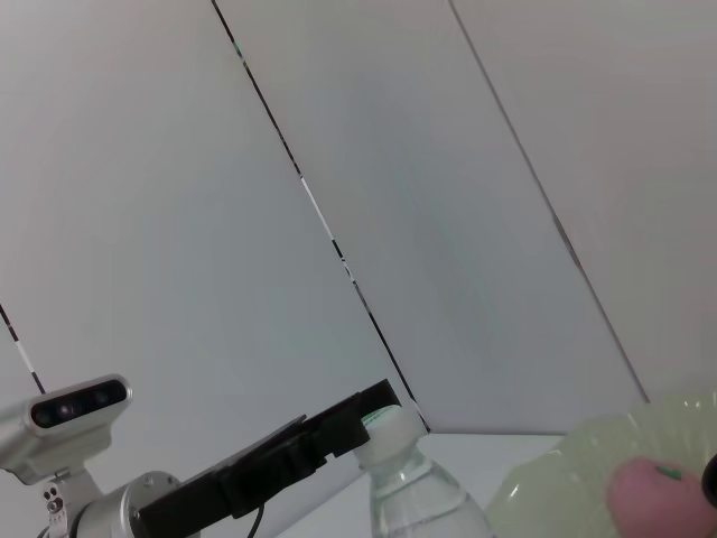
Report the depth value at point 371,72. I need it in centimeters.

About 68.2 centimeters

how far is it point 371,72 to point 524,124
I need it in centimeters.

About 19.5 centimeters

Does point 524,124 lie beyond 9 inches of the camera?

Yes

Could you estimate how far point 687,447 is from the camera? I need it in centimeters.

About 48.4 centimeters

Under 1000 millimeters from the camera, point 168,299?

Yes

